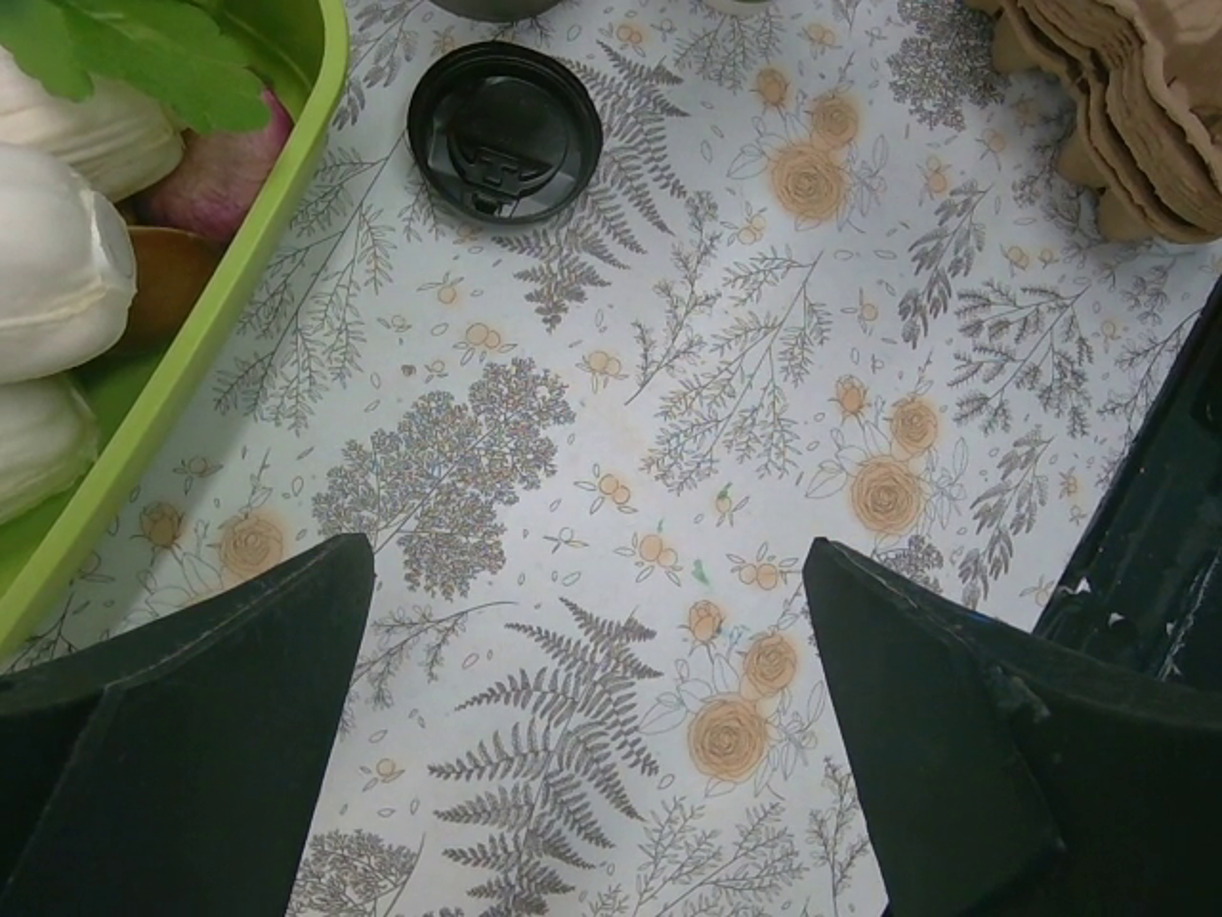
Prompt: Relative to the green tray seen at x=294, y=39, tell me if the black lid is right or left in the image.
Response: right

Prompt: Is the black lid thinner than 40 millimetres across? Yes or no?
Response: no

